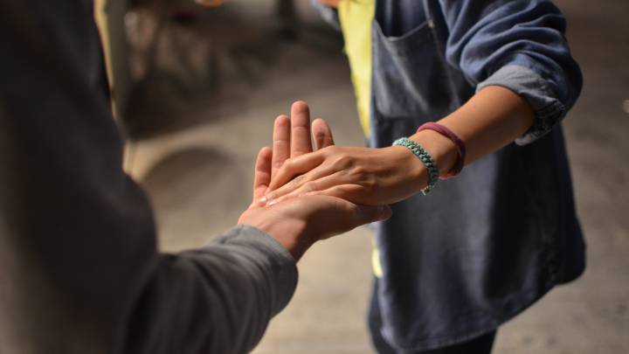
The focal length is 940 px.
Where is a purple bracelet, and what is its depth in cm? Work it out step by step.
Location: (453, 140)
Opposite edges: (436, 123), (461, 169)
Span in the image = √((461 - 436)² + (169 - 123)²) = 52 px
Actual span ≈ 5.9 cm
Distance = focal length × actual span / span in the image = 940 × 5.9 / 52 = 106.7 cm
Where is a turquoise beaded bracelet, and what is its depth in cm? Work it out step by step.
Location: (424, 161)
Opposite edges: (407, 138), (436, 183)
Span in the image = √((436 - 407)² + (183 - 138)²) = 54 px
Actual span ≈ 6.1 cm
Distance = focal length × actual span / span in the image = 940 × 6.1 / 54 = 106.2 cm
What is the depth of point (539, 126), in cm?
108.6
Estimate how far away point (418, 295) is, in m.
1.399
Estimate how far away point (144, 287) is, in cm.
77.5
